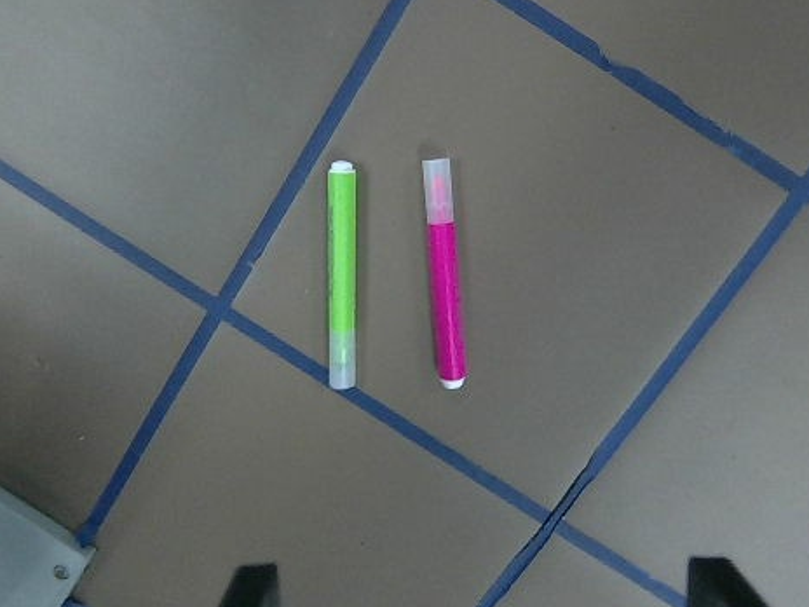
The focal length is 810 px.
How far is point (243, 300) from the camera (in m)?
0.491
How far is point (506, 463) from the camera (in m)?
0.495
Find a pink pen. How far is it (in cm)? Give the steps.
Pixel: (438, 170)
Edges: (434, 160), (453, 388)
Span in the image = √((453 − 434)² + (388 − 160)²) = 229 px
Physical span ≈ 13.1 cm
Depth = focal length × physical span / span in the image = 810 × 13.1 / 229 = 46.3 cm
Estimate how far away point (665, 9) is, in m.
0.426
